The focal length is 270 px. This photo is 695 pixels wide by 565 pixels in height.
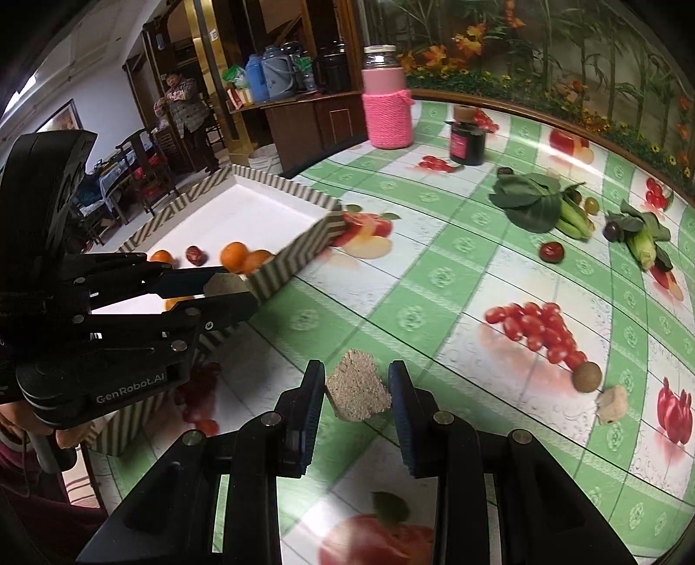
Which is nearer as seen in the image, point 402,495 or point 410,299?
point 402,495

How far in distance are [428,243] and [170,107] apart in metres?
3.712

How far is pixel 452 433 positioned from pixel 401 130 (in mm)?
438

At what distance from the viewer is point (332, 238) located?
252mm

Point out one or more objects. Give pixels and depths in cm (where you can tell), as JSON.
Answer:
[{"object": "bench", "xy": [434, 278], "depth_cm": 21.4}, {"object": "red date", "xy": [551, 251], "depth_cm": 19.7}, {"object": "pale chunk", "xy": [612, 404]}, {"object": "brown round fruit", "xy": [587, 377]}]

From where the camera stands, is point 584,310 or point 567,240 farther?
point 567,240

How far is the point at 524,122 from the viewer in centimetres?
33.0

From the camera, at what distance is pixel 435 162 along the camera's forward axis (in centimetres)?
35.3

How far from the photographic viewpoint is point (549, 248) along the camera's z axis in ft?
0.650

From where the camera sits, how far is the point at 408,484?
0.123 m

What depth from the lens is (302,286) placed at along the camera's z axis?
228 millimetres

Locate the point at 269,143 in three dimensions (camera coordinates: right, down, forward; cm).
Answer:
(-67.8, -123.5, 178.8)

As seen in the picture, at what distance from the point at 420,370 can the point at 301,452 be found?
0.115 meters

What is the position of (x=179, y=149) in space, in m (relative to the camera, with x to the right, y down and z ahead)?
(-2.361, -2.024, 2.614)

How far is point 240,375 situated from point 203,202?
27.7 cm

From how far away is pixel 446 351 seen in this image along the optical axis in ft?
0.570

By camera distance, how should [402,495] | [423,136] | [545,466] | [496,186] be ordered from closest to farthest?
[545,466] → [402,495] → [496,186] → [423,136]

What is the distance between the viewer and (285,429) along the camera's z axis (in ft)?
0.249
